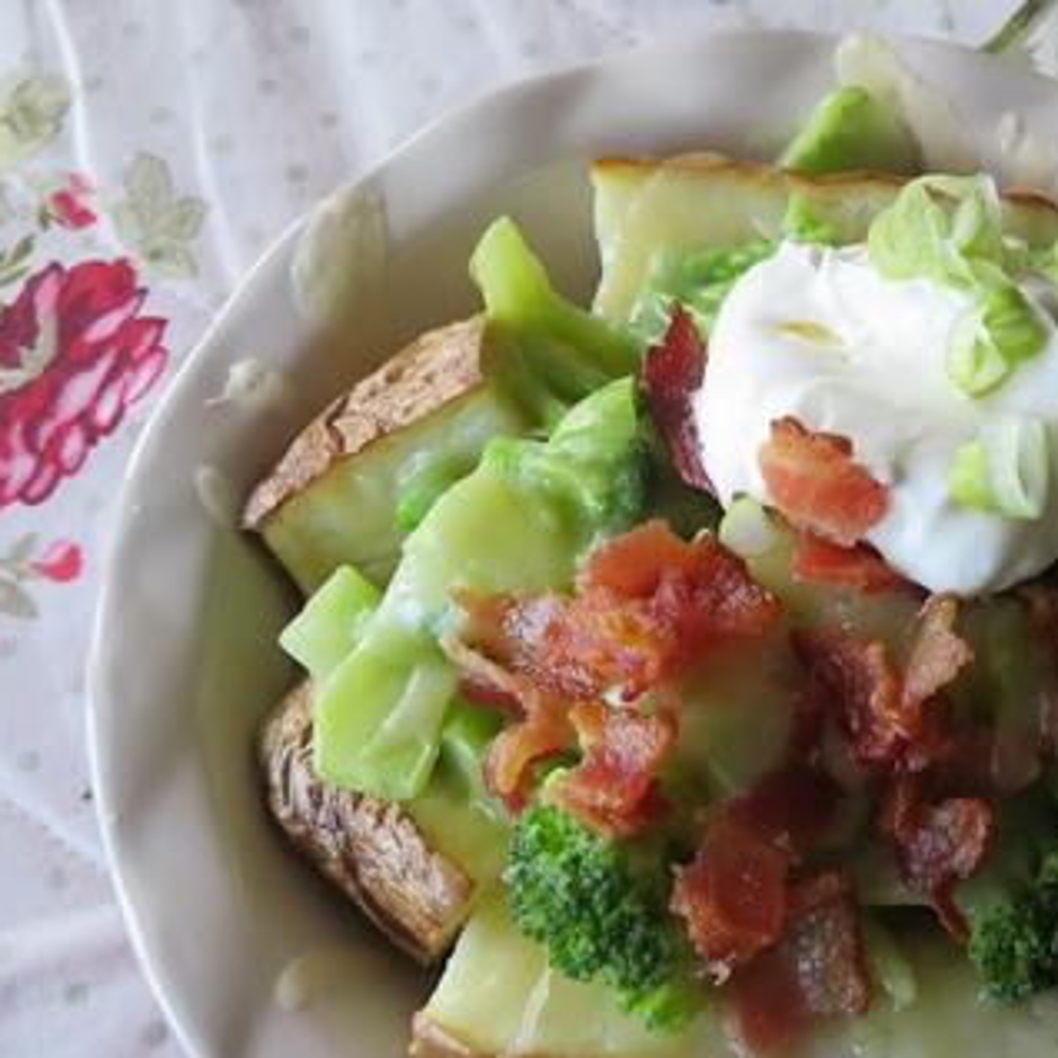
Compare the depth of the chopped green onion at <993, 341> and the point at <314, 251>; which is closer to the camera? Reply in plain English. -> That's the chopped green onion at <993, 341>.
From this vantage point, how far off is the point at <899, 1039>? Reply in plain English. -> 34.6 cm, roughly.
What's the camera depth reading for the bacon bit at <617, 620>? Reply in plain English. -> Around 34.3 cm.
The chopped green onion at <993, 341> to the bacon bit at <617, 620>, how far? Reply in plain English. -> About 6.1 cm apart.
